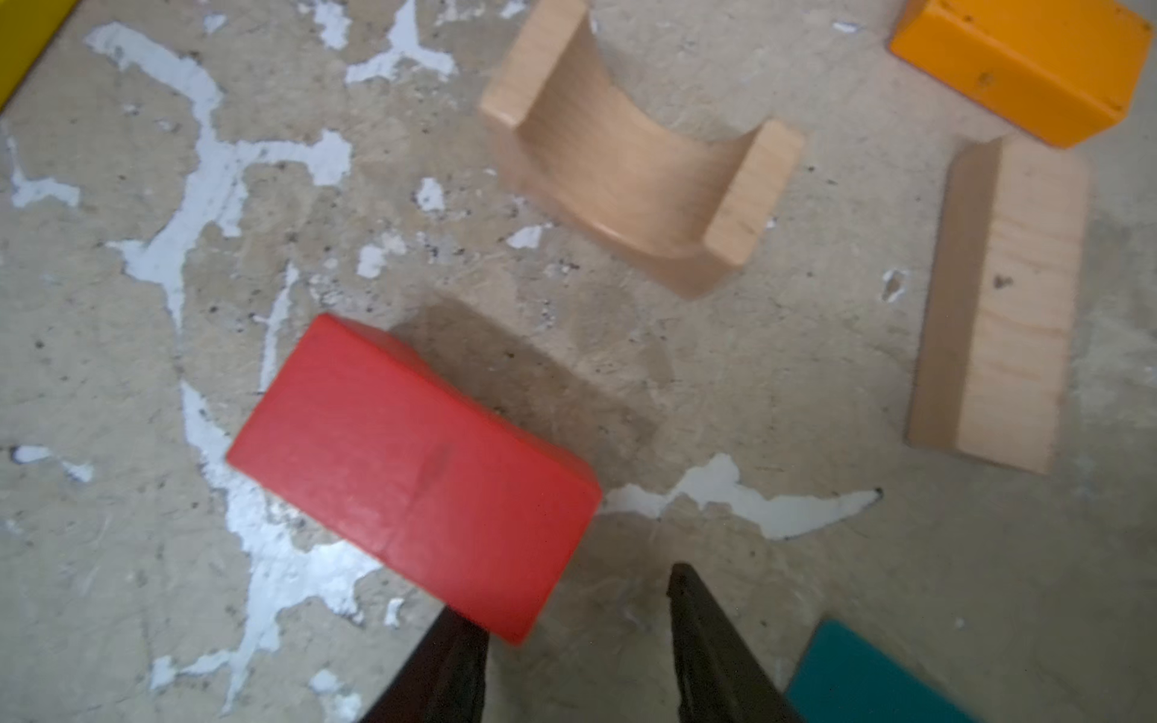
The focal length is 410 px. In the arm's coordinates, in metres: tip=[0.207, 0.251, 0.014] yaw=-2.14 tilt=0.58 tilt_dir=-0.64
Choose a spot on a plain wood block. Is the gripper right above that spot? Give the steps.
Plain wood block: at (1006, 269)
Going straight down, the gripper lands at: (572, 581)
Offset right in the image ~ 0.105 m
Offset up in the image ~ 0.071 m
Image right, in the arm's axes = (cos(yaw), sin(yaw)) = (cos(-2.14), sin(-2.14)) = (-0.539, -0.842)
Image up, in the arm's axes = (-sin(yaw), cos(yaw)) = (0.842, -0.539)
Move = offset right * image right + offset up * image up = 0.105 * (-0.539, -0.842) + 0.071 * (0.842, -0.539) = (0.003, -0.127) m
New position = tip + move = (0.207, 0.251) + (0.003, -0.127) = (0.210, 0.124) m
Distance to move = sqrt(0.003**2 + (-0.127)**2) = 0.127 m
Lined up (within 0.02 m)? 0.127 >= 0.02, so no
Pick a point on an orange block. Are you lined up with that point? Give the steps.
Orange block: at (1046, 61)
Going straight down, the gripper lands at: (572, 581)
Offset right in the image ~ 0.121 m
Offset up in the image ~ 0.123 m
Image right, in the arm's axes = (cos(yaw), sin(yaw)) = (cos(-2.14), sin(-2.14)) = (-0.539, -0.842)
Image up, in the arm's axes = (-sin(yaw), cos(yaw)) = (0.842, -0.539)
Move = offset right * image right + offset up * image up = 0.121 * (-0.539, -0.842) + 0.123 * (0.842, -0.539) = (0.038, -0.168) m
New position = tip + move = (0.207, 0.251) + (0.038, -0.168) = (0.245, 0.083) m
Distance to move = sqrt(0.038**2 + (-0.168)**2) = 0.172 m
Lined up (within 0.02 m)? 0.172 >= 0.02, so no
